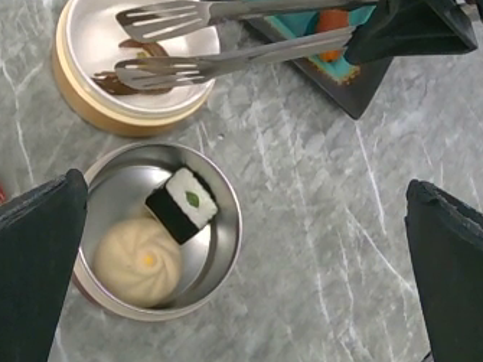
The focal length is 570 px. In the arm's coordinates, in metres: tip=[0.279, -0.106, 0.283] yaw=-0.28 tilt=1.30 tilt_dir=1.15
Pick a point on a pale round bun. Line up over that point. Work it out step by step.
Pale round bun: at (139, 257)
Where the gripper would land: (91, 277)
Gap right in the image: about 0.029 m
Gap up in the image: about 0.016 m
Image right, in the arm's axes = (cos(yaw), sin(yaw)) = (cos(-0.28), sin(-0.28)) = (0.961, -0.276)
Image up, in the arm's axes = (-sin(yaw), cos(yaw)) = (0.276, 0.961)
Move = gap right * image right + gap up * image up = 0.029 * (0.961, -0.276) + 0.016 * (0.276, 0.961) = (0.032, 0.007) m
Target = tip + move = (0.279, -0.106) + (0.032, 0.007) = (0.311, -0.099) m
Length of the move = sqrt(0.032^2 + 0.007^2) = 0.033 m
Lined up before moving (within 0.02 m)? 0.033 >= 0.02, so no
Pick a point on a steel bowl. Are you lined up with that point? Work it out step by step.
Steel bowl: at (131, 170)
Where the gripper would land: (91, 277)
Gap right in the image: about 0.024 m
Gap up in the image: about 0.079 m
Image right, in the arm's axes = (cos(yaw), sin(yaw)) = (cos(-0.28), sin(-0.28)) = (0.961, -0.276)
Image up, in the arm's axes = (-sin(yaw), cos(yaw)) = (0.276, 0.961)
Move = gap right * image right + gap up * image up = 0.024 * (0.961, -0.276) + 0.079 * (0.276, 0.961) = (0.045, 0.069) m
Target = tip + move = (0.279, -0.106) + (0.045, 0.069) = (0.324, -0.037) m
Length of the move = sqrt(0.045^2 + 0.069^2) = 0.082 m
Lined up (within 0.02 m)? 0.082 >= 0.02, so no
